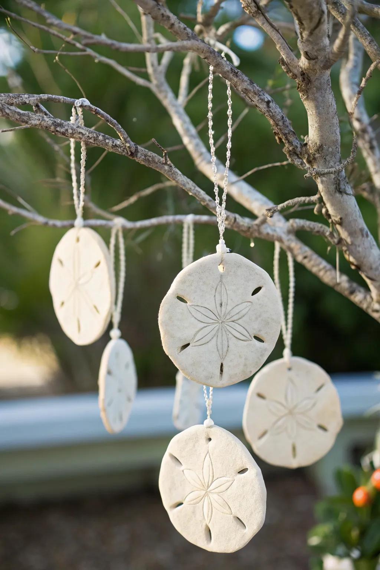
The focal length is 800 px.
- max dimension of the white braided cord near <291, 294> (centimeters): 9.1
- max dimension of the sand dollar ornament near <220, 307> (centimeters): 17.8
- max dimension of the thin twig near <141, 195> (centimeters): 5.5
